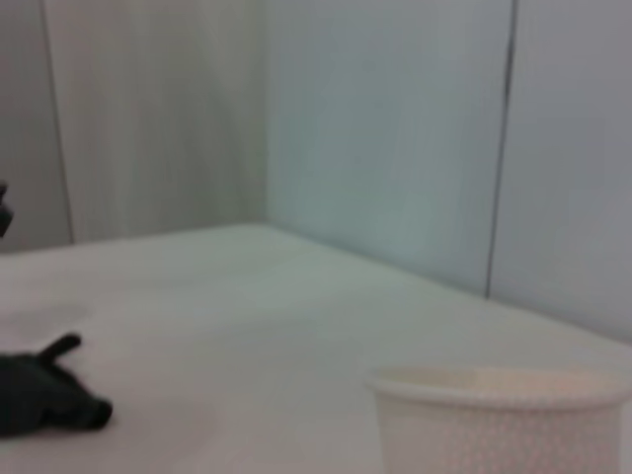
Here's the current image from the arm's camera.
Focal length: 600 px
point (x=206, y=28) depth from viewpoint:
100.5 cm.
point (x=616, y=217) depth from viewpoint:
46.1 cm.
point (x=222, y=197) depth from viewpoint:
103.2 cm.
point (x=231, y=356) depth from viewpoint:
41.9 cm.
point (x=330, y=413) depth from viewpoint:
34.8 cm.
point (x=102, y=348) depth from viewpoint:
42.9 cm.
